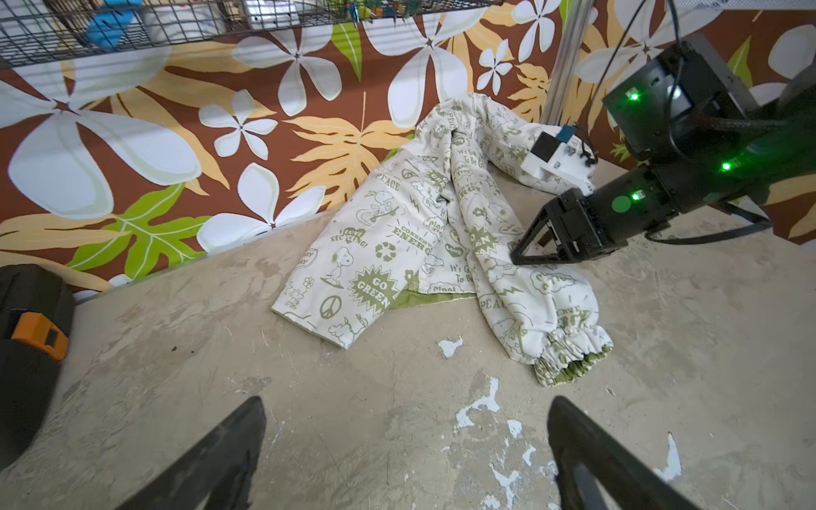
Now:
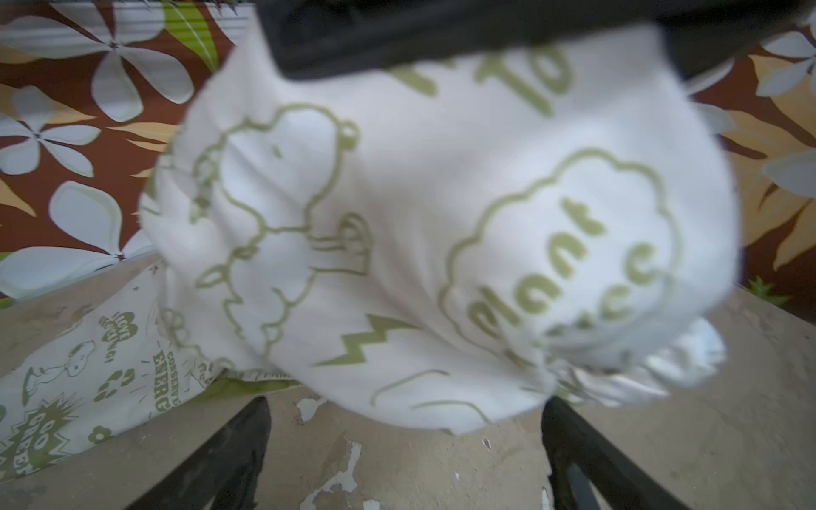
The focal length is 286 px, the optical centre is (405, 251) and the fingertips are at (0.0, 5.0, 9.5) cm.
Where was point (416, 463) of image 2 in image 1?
[547, 399]
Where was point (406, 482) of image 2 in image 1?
[541, 411]
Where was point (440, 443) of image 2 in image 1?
[567, 386]
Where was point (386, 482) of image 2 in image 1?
[524, 409]
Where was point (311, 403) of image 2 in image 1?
[450, 344]
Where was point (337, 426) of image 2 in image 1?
[475, 363]
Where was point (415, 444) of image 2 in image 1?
[545, 385]
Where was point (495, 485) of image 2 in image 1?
[622, 424]
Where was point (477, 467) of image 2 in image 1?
[604, 409]
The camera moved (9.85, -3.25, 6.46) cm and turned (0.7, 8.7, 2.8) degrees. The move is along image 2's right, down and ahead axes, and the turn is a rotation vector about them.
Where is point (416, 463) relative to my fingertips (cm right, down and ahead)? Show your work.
Match in image 1: (547, 399)
Lens distortion: small
With the camera's turn undone = (547, 399) rotated by (-0.7, -8.7, -2.8) degrees = (504, 388)
Disparity in x = 504 - 416 = 88 px
Pixels from centre = 504 - 405 = 99 px
Depth = (focal length * move right - pixels from centre * move ahead) / disparity = (286 * 9.85 - 99 * 6.46) / 88 = (2817.1 - 639.54) / 88 = 2177.56 / 88 = 24.7 cm
Right of the camera ~ 0.9 cm
Down from the camera ~ 17.1 cm
Offset = (right, down, depth) - fingertips = (0.9, 17.1, 24.7) - (0.0, 5.0, 9.5) = (0.9, 12.1, 15.2) cm
Would closing now pinch that exact spot? no
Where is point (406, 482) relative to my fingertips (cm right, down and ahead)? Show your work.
Match in image 1: (541, 411)
Lens distortion: small
With the camera's turn undone = (541, 411) rotated by (-0.7, -8.7, -2.8) degrees = (499, 401)
Disparity in x = 499 - 406 = 93 px
Pixels from centre = 499 - 405 = 94 px
Depth = (focal length * move right - pixels from centre * move ahead) / disparity = (286 * 9.85 - 94 * 6.46) / 93 = (2817.1 - 607.24) / 93 = 2209.86 / 93 = 23.8 cm
Right of the camera ~ 0.1 cm
Down from the camera ~ 18.0 cm
Offset = (right, down, depth) - fingertips = (0.1, 18.0, 23.8) - (0.0, 5.0, 9.5) = (0.1, 13.0, 14.3) cm
Would closing now pinch that exact spot? no
